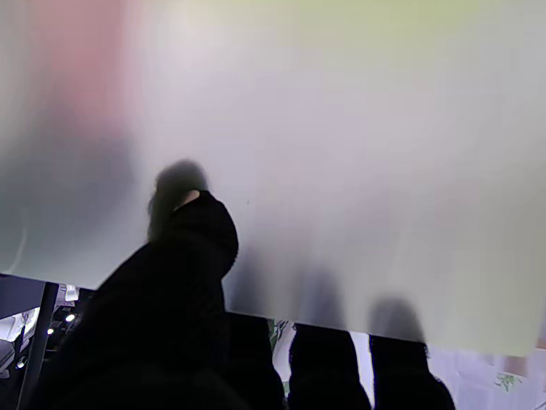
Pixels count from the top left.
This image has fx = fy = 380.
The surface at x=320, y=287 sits 0.140 m from the camera.
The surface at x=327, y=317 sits 0.142 m from the camera.
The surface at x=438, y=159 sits 0.143 m from the camera.
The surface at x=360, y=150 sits 0.137 m from the camera.
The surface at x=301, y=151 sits 0.132 m from the camera.
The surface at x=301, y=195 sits 0.134 m from the camera.
